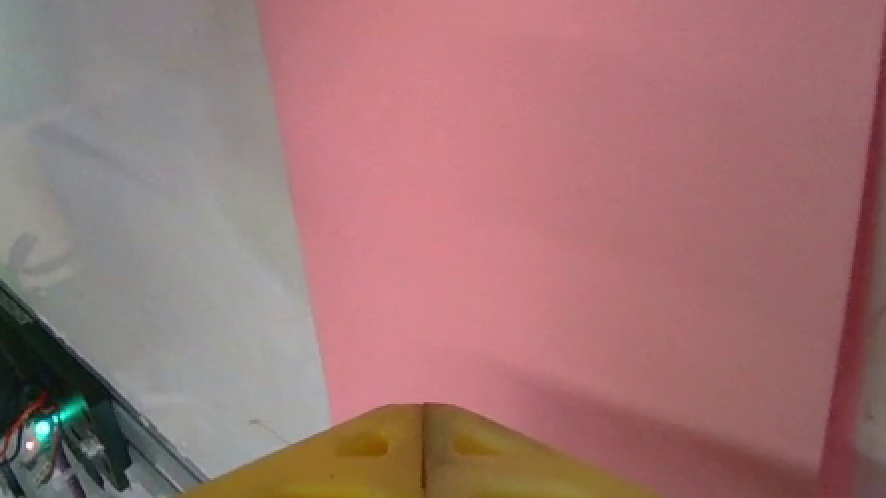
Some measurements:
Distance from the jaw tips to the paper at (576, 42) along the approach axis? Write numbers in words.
One inch
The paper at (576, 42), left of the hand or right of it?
Right
